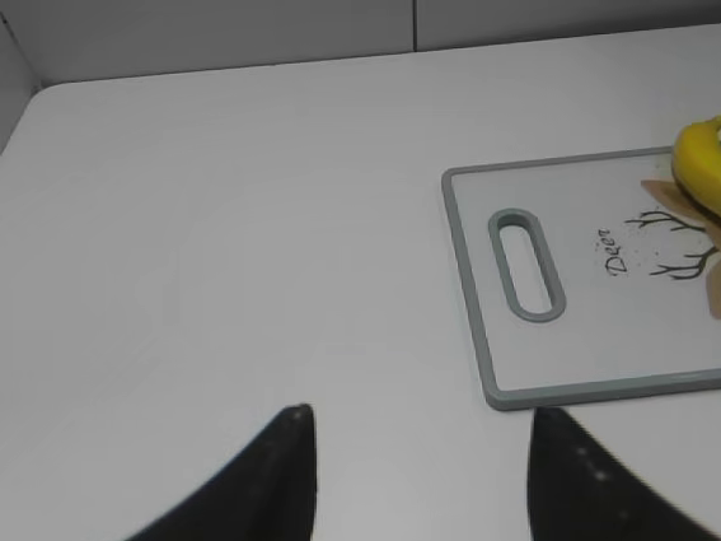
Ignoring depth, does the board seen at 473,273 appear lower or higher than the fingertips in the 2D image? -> Higher.
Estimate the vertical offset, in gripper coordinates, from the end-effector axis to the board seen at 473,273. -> Down by 7.5 cm.
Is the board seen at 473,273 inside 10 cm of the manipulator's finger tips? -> No.
